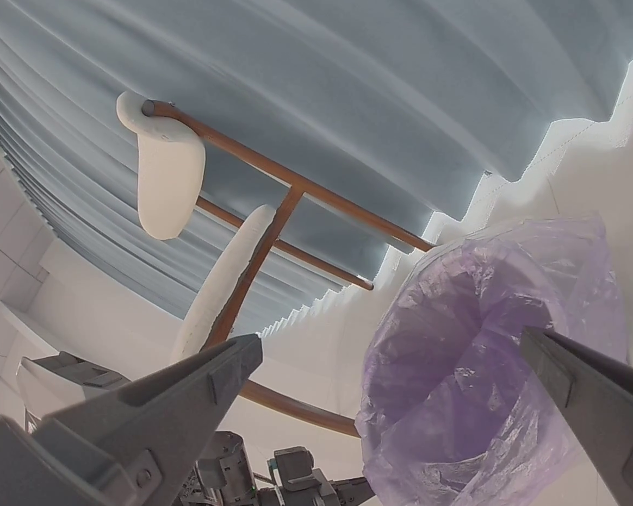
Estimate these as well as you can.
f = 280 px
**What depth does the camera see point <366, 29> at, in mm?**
Close to 352 millimetres.

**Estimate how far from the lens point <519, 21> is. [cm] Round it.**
It's about 24 centimetres away.

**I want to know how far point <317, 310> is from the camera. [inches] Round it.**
54 inches, roughly.

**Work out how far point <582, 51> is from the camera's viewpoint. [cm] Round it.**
23 centimetres or so.

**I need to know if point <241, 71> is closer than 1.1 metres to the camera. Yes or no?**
Yes

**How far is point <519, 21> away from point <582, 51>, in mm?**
Roughly 122 millimetres in a straight line.

